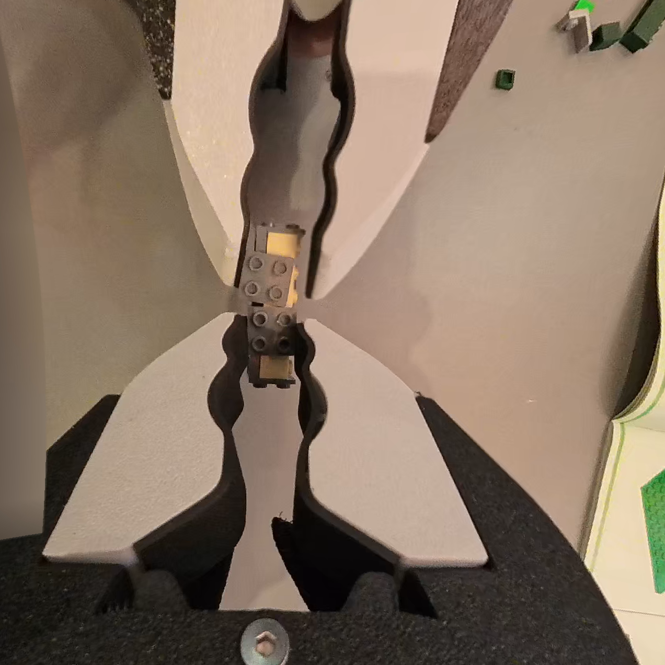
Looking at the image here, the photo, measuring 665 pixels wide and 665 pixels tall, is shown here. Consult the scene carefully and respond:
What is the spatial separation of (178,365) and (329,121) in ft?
0.540

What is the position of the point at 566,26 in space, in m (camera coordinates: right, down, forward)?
(0.110, -0.148, 0.237)

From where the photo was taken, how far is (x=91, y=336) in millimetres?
189

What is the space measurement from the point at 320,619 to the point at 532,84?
264mm

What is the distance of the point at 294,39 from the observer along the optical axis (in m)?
0.160

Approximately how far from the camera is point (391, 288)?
223mm

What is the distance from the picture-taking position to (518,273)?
0.779 ft

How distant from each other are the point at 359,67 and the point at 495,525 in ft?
0.362

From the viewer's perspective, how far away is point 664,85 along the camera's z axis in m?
0.253

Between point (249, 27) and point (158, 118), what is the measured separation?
111 mm

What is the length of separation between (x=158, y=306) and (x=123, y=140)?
80mm

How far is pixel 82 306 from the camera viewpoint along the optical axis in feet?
0.618

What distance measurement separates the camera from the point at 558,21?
0.240 m

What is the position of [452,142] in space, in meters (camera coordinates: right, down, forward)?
(0.056, -0.093, 0.229)

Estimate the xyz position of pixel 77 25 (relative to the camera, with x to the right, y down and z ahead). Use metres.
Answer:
(-0.120, -0.142, 0.188)

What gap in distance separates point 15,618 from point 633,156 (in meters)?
0.306

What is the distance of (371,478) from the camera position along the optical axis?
7.6 cm

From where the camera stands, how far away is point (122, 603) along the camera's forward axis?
56mm
